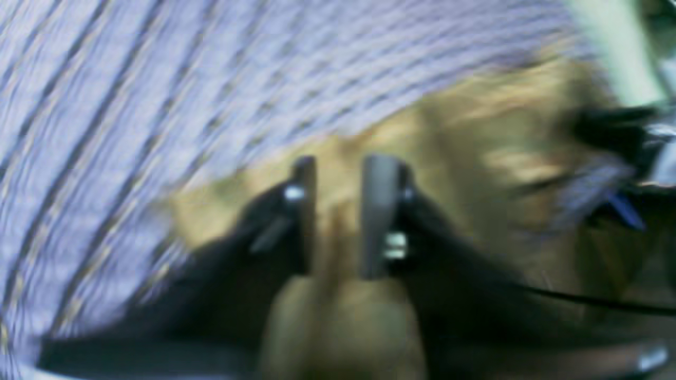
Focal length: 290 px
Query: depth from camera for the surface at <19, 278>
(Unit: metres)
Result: 0.126
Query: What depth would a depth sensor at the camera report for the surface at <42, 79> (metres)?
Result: 0.142
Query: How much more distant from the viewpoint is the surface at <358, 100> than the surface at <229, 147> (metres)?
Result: 0.036
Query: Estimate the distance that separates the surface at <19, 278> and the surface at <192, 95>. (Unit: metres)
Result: 0.120
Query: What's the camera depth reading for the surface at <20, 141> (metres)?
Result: 0.135
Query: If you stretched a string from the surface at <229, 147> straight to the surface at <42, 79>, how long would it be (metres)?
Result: 0.095
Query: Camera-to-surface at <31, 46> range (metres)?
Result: 0.143
